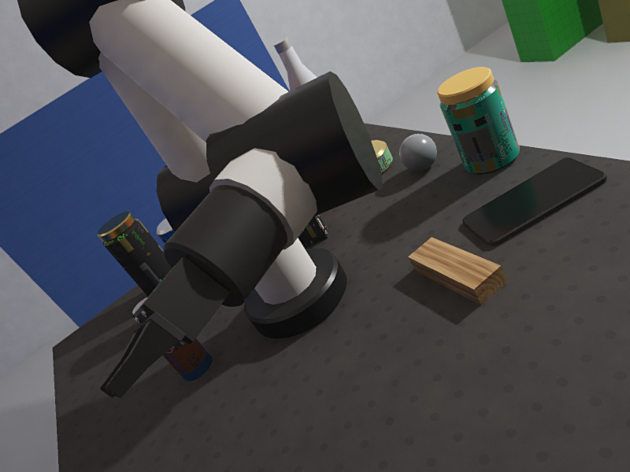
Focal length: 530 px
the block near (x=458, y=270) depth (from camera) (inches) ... 22.4
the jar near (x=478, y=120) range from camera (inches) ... 27.0
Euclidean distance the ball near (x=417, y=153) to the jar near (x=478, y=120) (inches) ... 4.9
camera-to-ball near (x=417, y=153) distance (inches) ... 31.3
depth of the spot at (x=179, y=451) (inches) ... 23.3
